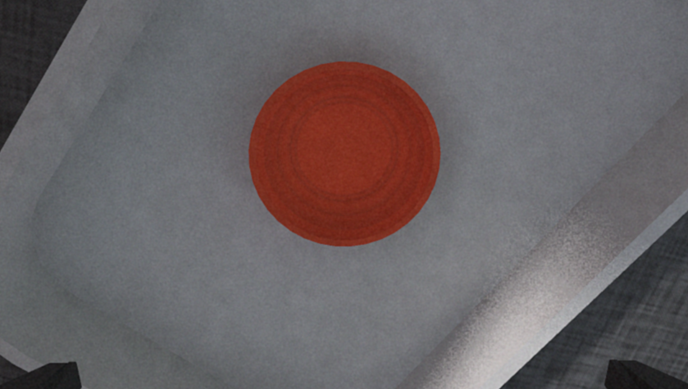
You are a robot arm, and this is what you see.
[request] What's the camera's distance to the tray at (263, 306)?
[reply] approximately 265 millimetres
[request] What depth does the camera see the bowl at (344, 154) at?
[reply] approximately 235 millimetres
[request] How much distance separates the camera from the spot at (161, 376)?
[reply] approximately 255 millimetres
[request] Need depth of the spot at (307, 178) from the camera.
[reply] approximately 238 millimetres
[request] In three-dimensional space, how far apart are the tray at (263, 306) and the bowl at (344, 154)?
[reply] approximately 92 millimetres
[request] Tell me the distance from the viewpoint to the spot at (200, 298).
[reply] approximately 263 millimetres
[request] I need the actual distance from the spot at (161, 376) to the spot at (487, 202), not the on-screen one.
[reply] approximately 182 millimetres
